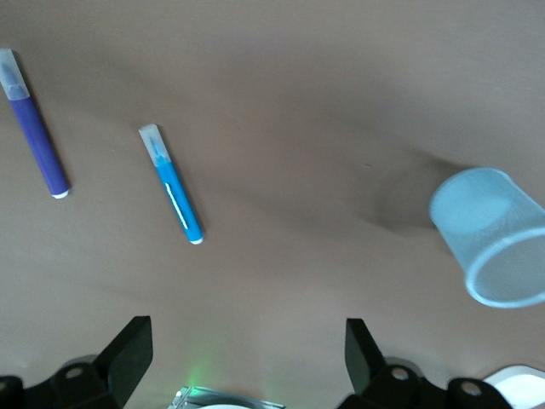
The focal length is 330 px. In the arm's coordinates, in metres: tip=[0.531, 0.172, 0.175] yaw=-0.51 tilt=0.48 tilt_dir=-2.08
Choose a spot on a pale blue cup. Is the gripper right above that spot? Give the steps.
Pale blue cup: at (489, 221)
Going straight down, the gripper lands at: (260, 164)
Error right in the picture: about 0.184 m
Error up in the picture: about -0.017 m
Picture right, in the arm's axes = (cos(yaw), sin(yaw)) = (cos(-0.51), sin(-0.51)) = (0.873, -0.488)
Picture up, in the arm's axes = (-sin(yaw), cos(yaw)) = (0.488, 0.873)
Move = error right * picture right + error up * picture up = 0.184 * (0.873, -0.488) + (-0.017) * (0.488, 0.873) = (0.152, -0.105) m
Target = tip + move = (0.531, 0.172) + (0.152, -0.105) = (0.683, 0.067) m
Distance to move = sqrt(0.152^2 + (-0.105)^2) = 0.185 m
Lined up (within 0.02 m)? 0.185 >= 0.02, so no
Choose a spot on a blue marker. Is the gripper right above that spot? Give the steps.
Blue marker: at (150, 134)
Going straight down, the gripper lands at: (260, 164)
Error right in the picture: about -0.095 m
Error up in the picture: about 0.033 m
Picture right, in the arm's axes = (cos(yaw), sin(yaw)) = (cos(-0.51), sin(-0.51)) = (0.873, -0.488)
Picture up, in the arm's axes = (-sin(yaw), cos(yaw)) = (0.488, 0.873)
Move = error right * picture right + error up * picture up = -0.095 * (0.873, -0.488) + 0.033 * (0.488, 0.873) = (-0.067, 0.075) m
Target = tip + move = (0.531, 0.172) + (-0.067, 0.075) = (0.464, 0.247) m
Distance to move = sqrt((-0.067)^2 + 0.075^2) = 0.101 m
Lined up (within 0.02 m)? 0.101 >= 0.02, so no
